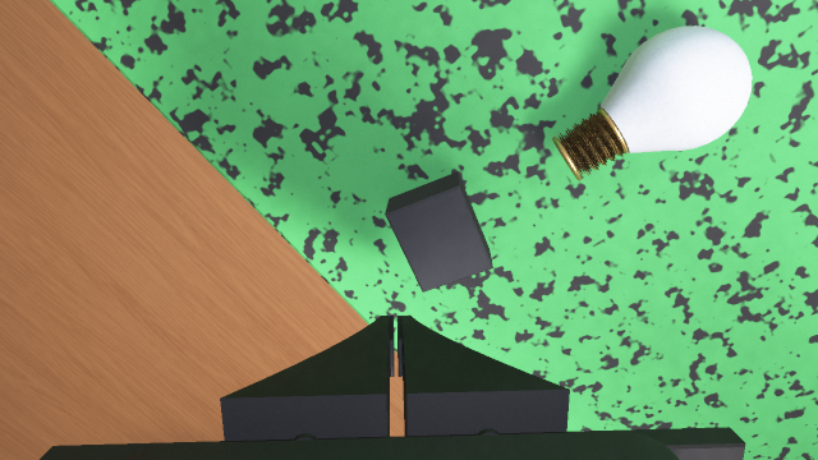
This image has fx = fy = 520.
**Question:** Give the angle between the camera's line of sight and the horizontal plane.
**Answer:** 66°

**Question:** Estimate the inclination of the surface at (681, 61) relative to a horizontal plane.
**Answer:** 41°

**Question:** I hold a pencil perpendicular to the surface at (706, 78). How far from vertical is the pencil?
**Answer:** 19°

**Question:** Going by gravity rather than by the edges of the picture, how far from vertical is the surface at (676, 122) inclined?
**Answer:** 61°

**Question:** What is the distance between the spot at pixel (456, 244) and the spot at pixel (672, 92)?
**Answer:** 0.08m

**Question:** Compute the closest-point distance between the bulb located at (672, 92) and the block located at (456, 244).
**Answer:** 0.03m

